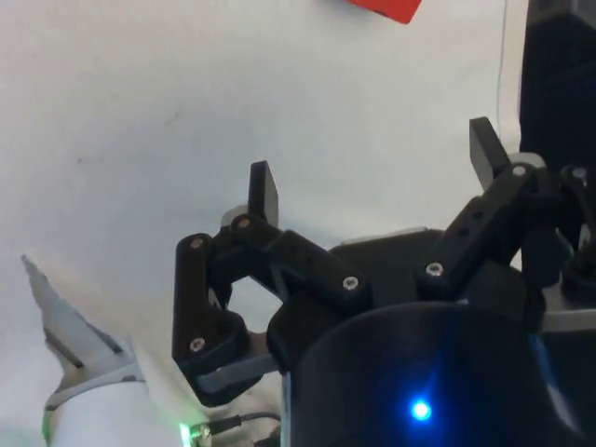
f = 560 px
Prompt: Work out which of the point at <32, 149> and the point at <115, 231> is closer to the camera.
Response: The point at <32, 149>

Prompt: Tell me the distance between the point at <71, 372> and the point at <32, 149>.
Response: 10 inches

Prompt: depth from camera for the point at <71, 372>
Response: 22 inches

Prompt: depth of the point at <121, 233>
Response: 18 inches

Prompt: Camera-to-point at <227, 434> range?
Response: 25 inches

Prompt: Going by depth from the camera, is the point at <98, 105> the nearer one relative to the point at <84, 390>? Yes or no?
Response: Yes

